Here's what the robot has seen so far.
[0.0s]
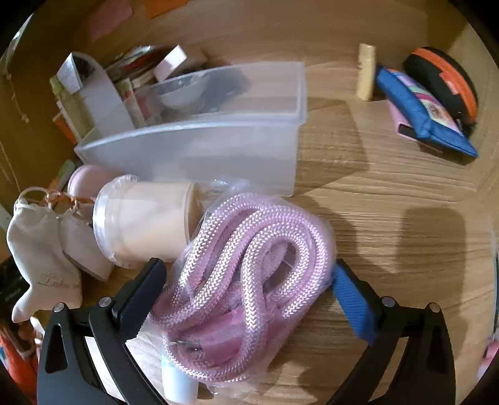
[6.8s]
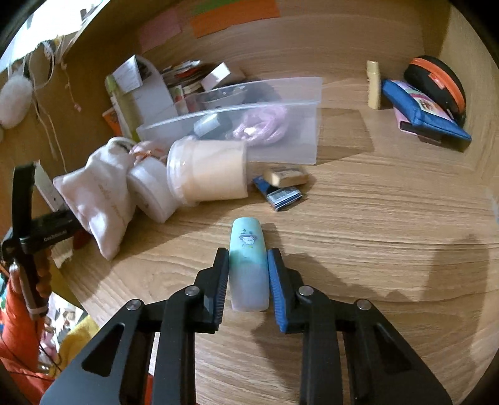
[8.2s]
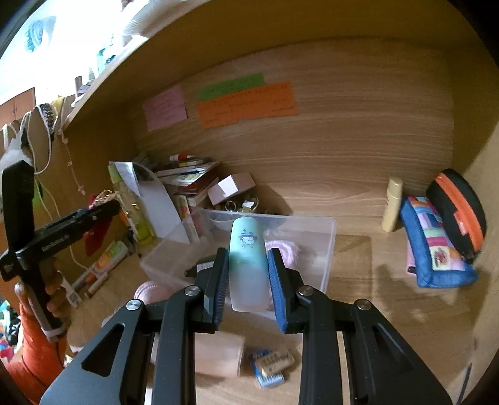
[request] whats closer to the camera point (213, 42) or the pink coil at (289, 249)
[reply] point (213, 42)
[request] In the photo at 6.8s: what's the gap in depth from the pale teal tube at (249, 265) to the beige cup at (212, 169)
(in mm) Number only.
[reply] 48
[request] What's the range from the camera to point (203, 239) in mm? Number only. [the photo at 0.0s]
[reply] 96
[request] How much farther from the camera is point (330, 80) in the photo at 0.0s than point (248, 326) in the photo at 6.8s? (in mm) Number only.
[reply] 166
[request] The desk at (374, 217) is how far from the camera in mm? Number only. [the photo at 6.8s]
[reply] 132
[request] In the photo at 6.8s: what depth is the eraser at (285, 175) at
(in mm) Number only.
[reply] 165
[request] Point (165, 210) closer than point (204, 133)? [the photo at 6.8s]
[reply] yep
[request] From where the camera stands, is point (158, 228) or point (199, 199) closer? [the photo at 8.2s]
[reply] point (199, 199)
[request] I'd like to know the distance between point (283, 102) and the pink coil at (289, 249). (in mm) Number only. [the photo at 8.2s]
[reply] 252
